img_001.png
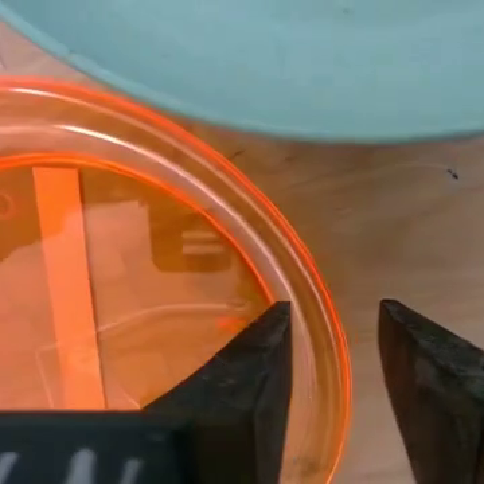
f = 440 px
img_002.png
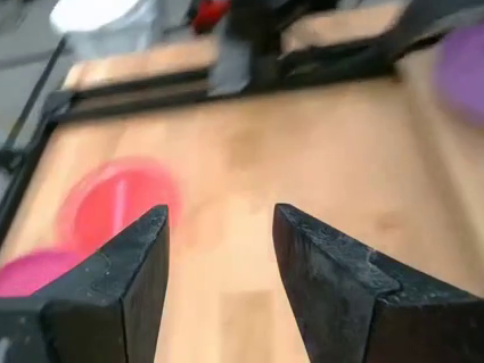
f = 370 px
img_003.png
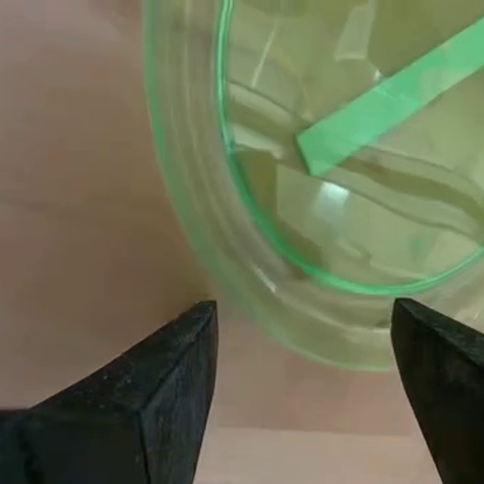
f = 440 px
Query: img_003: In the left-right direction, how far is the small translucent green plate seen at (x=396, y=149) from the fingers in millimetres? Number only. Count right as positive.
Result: +25
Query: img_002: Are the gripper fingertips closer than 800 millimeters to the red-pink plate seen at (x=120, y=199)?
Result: yes
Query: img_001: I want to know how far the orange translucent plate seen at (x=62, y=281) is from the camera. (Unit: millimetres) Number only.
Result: 127
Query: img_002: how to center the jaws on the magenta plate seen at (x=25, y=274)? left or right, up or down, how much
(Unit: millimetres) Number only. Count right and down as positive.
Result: [-201, +214]
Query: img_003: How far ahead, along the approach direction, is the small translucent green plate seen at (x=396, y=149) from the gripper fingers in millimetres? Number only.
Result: 22
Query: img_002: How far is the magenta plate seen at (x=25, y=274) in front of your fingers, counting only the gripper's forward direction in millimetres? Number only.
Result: 259
